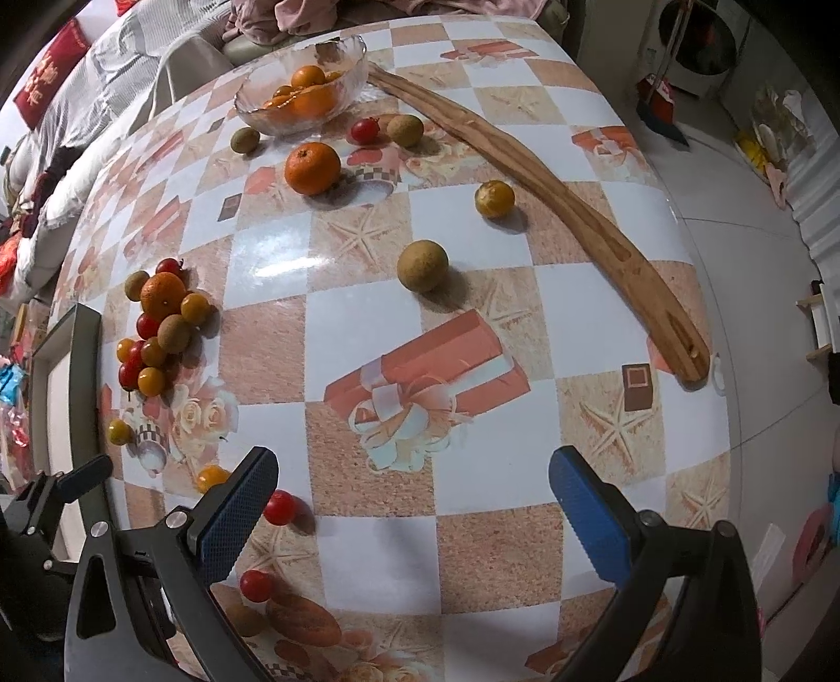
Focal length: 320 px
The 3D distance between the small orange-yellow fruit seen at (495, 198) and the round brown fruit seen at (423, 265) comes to six centimetres.
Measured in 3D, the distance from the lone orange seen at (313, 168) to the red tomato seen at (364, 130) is six centimetres.
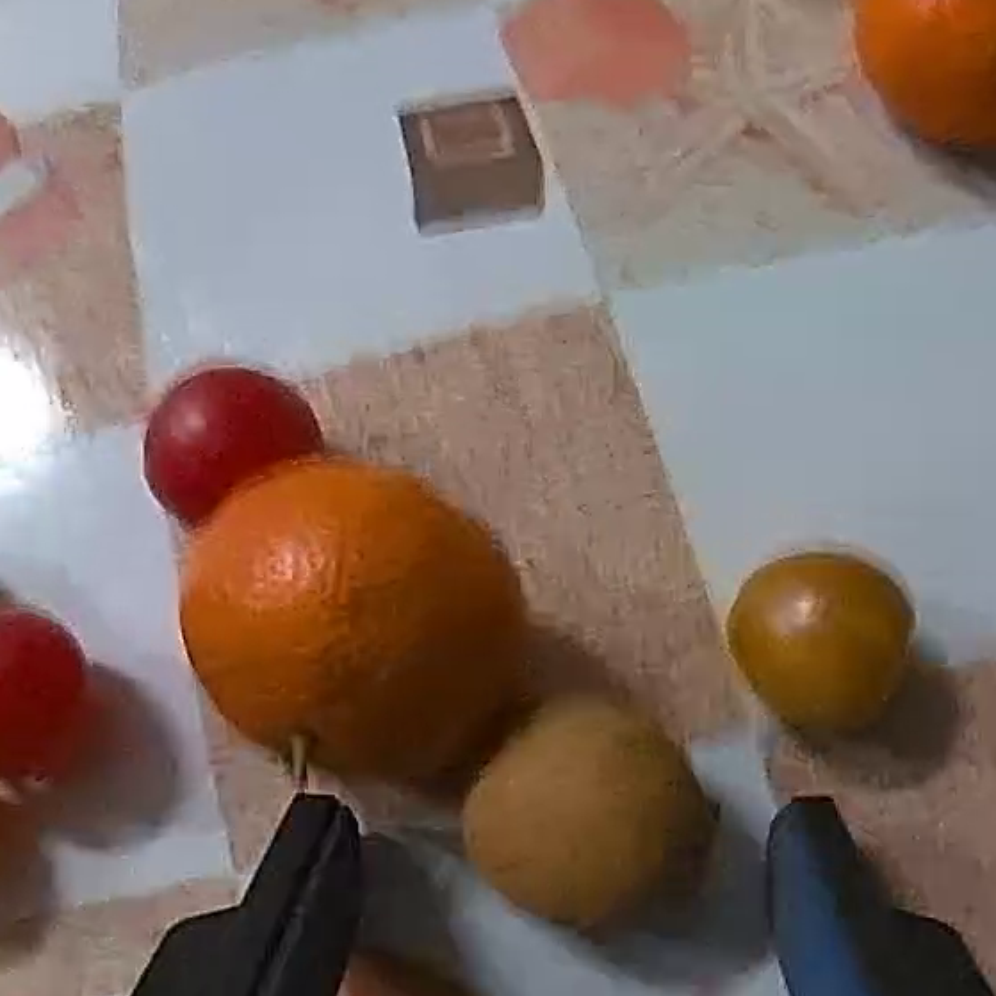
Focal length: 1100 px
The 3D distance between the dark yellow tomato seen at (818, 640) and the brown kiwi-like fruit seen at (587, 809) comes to three centimetres.
